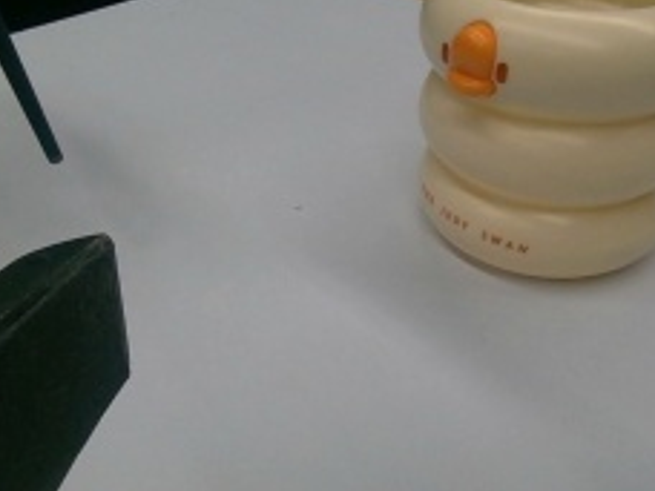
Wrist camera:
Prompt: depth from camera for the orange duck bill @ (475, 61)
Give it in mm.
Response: 182 millimetres.

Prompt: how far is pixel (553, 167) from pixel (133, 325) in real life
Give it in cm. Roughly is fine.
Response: 15 centimetres.

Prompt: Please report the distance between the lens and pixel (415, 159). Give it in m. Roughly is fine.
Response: 0.31 metres.

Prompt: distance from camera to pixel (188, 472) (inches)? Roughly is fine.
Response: 7 inches.

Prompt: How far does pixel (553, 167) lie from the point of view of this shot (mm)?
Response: 192 millimetres.

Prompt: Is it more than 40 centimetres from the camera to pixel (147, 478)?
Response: No.

